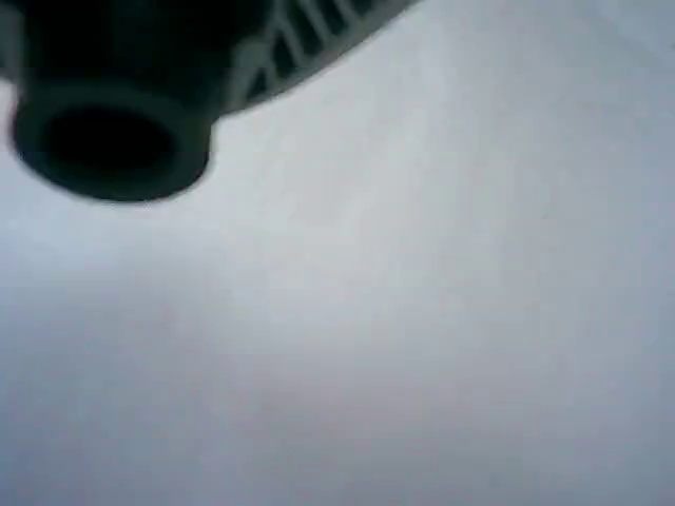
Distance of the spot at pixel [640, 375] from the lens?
7.3 inches.
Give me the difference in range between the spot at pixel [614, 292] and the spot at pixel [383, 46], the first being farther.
1.1 inches.
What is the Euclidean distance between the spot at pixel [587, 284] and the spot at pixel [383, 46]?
4.3 inches.
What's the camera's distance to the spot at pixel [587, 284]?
6.8 inches.
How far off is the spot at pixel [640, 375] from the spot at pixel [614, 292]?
1.6 inches.
